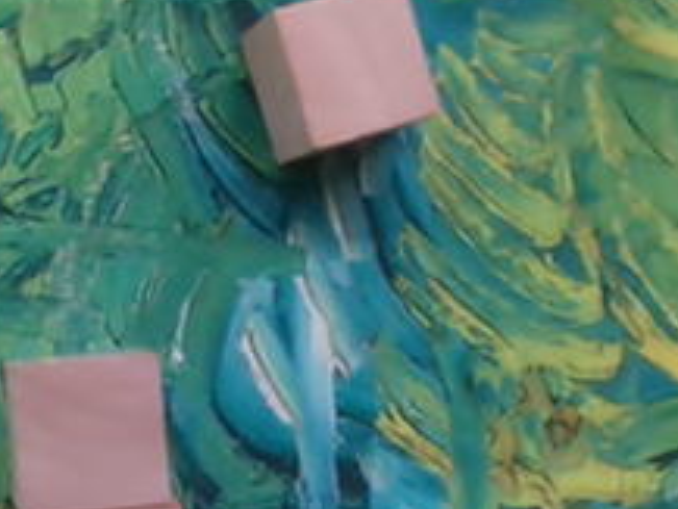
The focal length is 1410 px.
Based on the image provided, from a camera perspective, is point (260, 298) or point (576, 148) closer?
point (260, 298)

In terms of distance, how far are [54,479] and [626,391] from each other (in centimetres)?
13.7

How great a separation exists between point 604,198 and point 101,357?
5.01 inches

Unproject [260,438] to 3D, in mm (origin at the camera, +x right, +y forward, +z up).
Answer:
(-17, 313, -41)

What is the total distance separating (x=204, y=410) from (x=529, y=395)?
0.075 metres

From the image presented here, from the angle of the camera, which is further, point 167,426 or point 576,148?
point 576,148

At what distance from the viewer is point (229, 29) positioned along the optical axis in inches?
12.40

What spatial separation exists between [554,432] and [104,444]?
0.110m

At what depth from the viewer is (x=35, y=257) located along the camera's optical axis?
11.85 inches

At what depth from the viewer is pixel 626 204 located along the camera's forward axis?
13.34 inches

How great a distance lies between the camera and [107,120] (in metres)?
0.306

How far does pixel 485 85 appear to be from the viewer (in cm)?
33.1

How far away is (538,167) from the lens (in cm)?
33.3

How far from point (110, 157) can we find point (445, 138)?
7.7cm

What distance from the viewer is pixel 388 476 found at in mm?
320

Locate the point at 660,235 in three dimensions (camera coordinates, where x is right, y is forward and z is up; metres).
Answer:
(0.074, 0.341, 0.004)

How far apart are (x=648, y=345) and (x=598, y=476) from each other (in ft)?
0.107

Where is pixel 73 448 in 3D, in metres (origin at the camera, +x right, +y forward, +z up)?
(-0.052, 0.275, -0.038)

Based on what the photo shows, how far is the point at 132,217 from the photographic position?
307mm

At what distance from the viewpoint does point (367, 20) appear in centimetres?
29.4
